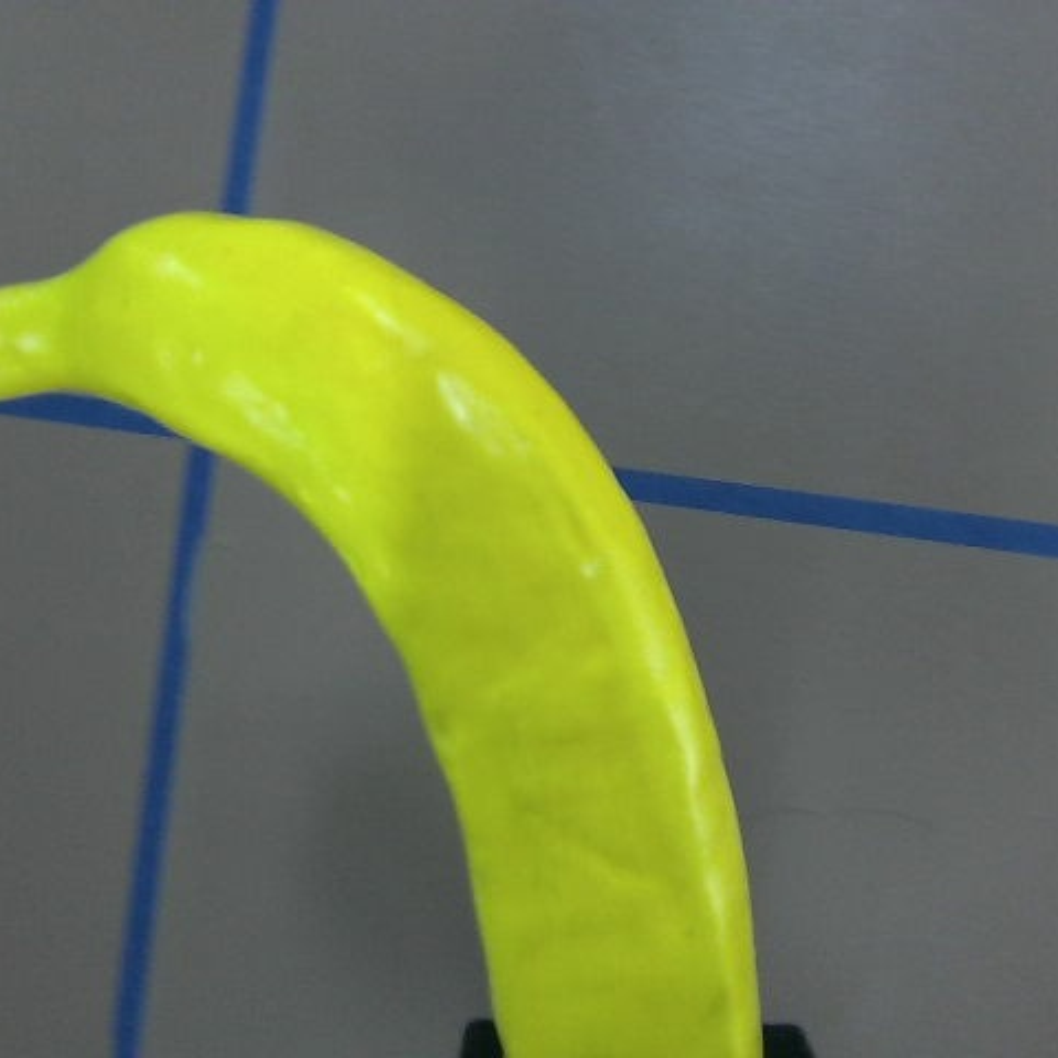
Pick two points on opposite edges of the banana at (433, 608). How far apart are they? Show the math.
Real size ≈ 13.1 cm
Edges: (115, 237), (755, 983)
Apparent size = √((755 − 115)² + (983 − 237)²) = 983 px
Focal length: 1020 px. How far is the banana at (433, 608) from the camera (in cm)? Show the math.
Distance = focal length × real size / apparent size = 1020 × 13.1 / 983 = 13.6 cm
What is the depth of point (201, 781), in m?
0.345
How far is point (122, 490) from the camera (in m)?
0.355
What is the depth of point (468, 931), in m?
0.332
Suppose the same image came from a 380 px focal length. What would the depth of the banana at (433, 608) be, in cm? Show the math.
Distance = focal length × real size / apparent size = 380 × 13.1 / 983 = 5.1 cm
